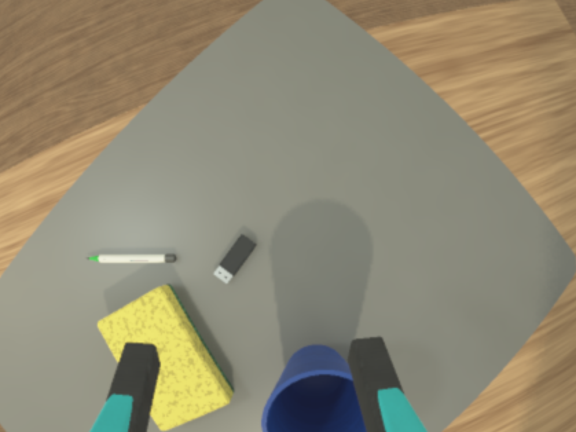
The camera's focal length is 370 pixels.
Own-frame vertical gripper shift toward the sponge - down
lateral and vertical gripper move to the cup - 4.9 cm right and 18.3 cm down
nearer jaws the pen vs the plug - the plug
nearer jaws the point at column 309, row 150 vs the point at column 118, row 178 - the point at column 309, row 150
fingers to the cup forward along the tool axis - 9.9 cm
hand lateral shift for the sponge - 5.8 cm left
